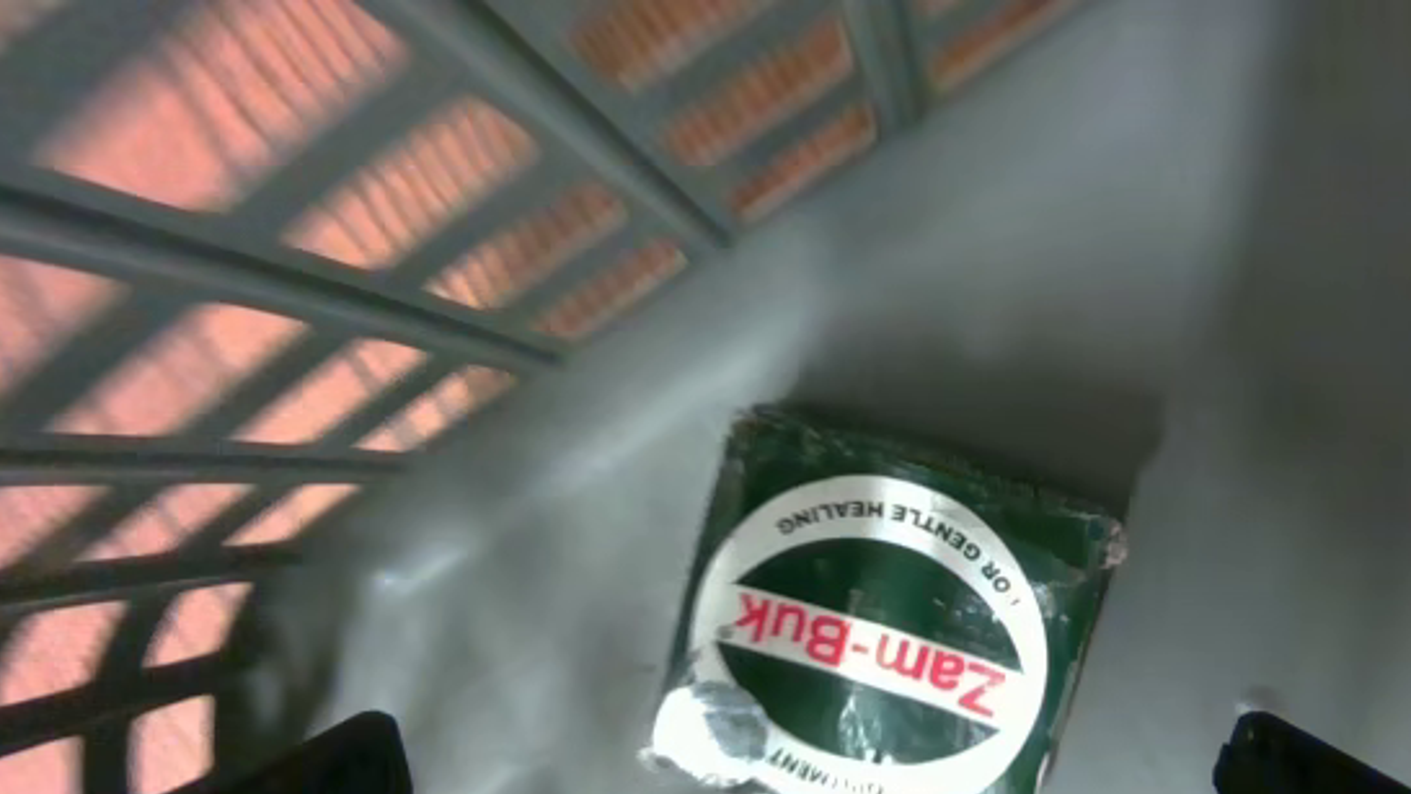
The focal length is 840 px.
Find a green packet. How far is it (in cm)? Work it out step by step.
Pixel: (898, 580)
Edges: (694, 577), (1065, 707)
Size in pixels = √((1065 − 694)² + (707 − 577)²) = 393 px
Physical size ≈ 6.3 cm
Depth = focal length × physical size / size in pixels = 840 × 6.3 / 393 = 13.5 cm
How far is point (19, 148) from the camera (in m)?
0.06
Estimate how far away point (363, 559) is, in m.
0.17
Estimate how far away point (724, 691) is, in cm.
13.9
